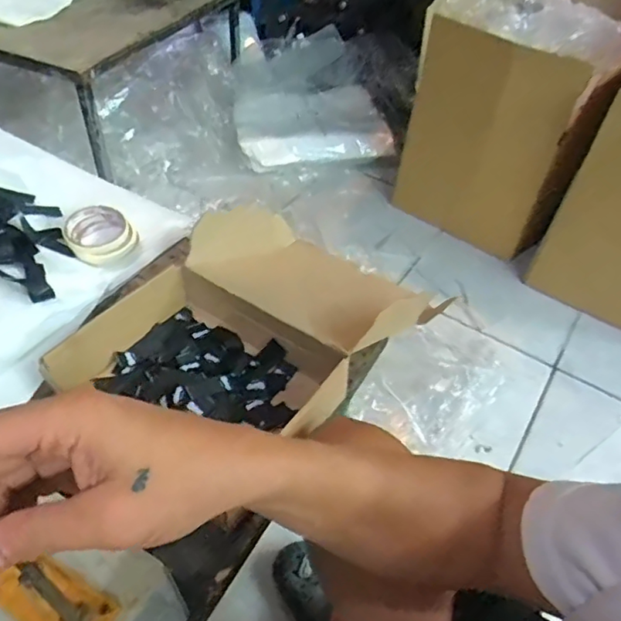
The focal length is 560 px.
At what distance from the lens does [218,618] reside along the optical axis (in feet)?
2.676

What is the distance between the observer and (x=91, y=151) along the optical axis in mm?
1369

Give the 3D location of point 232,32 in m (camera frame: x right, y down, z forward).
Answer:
(-0.242, -0.867, 1.728)

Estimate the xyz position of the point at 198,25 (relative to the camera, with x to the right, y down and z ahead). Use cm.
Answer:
(-35.5, -90.5, 176.4)

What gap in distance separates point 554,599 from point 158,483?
25.9 cm

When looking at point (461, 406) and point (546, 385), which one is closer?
point (461, 406)

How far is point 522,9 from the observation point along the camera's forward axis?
1.532m

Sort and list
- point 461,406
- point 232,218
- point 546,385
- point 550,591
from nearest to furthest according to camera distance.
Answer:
point 550,591
point 232,218
point 461,406
point 546,385

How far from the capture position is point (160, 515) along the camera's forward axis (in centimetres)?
24.4

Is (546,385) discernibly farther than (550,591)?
Yes

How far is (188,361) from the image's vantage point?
0.661 meters

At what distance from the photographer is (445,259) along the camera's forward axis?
1339 mm

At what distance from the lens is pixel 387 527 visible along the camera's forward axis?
0.366 metres

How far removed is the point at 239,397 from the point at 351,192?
0.993 meters

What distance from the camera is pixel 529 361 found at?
1244mm

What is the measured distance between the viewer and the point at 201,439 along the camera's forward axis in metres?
0.271

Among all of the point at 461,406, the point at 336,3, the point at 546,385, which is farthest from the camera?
the point at 336,3

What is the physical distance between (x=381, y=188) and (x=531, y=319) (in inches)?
21.88

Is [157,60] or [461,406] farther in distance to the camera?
[157,60]

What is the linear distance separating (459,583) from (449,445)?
0.668 metres

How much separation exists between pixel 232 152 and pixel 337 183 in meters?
0.316

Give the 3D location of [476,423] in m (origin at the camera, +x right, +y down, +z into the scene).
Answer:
(0.318, 0.216, 1.062)

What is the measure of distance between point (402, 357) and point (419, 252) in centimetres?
39.9
